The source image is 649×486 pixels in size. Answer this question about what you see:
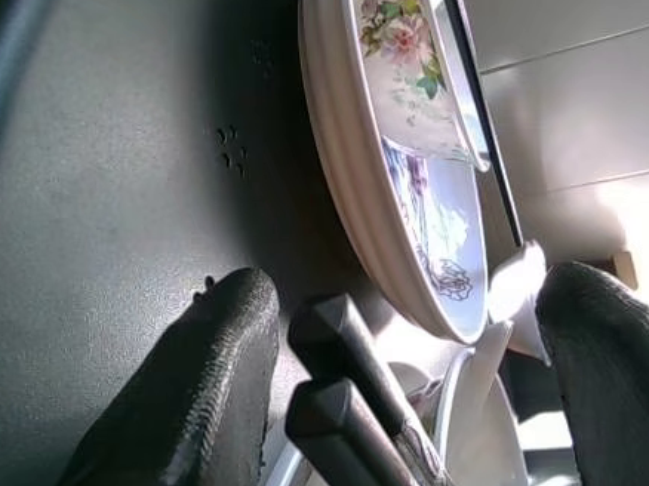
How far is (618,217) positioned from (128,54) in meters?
0.728

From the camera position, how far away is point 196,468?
6.1 cm

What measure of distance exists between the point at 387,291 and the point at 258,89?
0.346 feet

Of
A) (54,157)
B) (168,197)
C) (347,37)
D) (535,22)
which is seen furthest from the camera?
(535,22)

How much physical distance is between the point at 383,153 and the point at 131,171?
0.099 metres

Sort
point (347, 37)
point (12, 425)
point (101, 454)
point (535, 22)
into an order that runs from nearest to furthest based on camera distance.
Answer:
point (101, 454), point (12, 425), point (347, 37), point (535, 22)

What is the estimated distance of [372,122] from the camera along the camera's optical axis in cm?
21.8

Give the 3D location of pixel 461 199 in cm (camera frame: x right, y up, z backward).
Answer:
(8.3, 2.6, -36.0)

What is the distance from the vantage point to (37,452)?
10.8 cm

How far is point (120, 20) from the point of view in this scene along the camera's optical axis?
0.522 ft

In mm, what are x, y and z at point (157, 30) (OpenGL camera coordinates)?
(-47, 61, -174)

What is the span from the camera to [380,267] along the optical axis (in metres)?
0.258

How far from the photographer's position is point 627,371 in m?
0.069

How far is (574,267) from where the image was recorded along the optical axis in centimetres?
9.9

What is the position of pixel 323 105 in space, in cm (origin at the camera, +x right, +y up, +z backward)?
(0.0, 5.3, -23.4)

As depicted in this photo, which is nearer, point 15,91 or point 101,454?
point 101,454

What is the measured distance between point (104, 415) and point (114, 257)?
7.7cm

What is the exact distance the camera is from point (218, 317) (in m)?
0.085

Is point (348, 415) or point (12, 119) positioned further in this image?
point (12, 119)

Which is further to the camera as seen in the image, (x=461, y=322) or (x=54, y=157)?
(x=461, y=322)

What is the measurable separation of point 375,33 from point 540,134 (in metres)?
0.438

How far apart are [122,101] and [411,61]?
14.0cm

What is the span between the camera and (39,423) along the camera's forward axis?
110mm
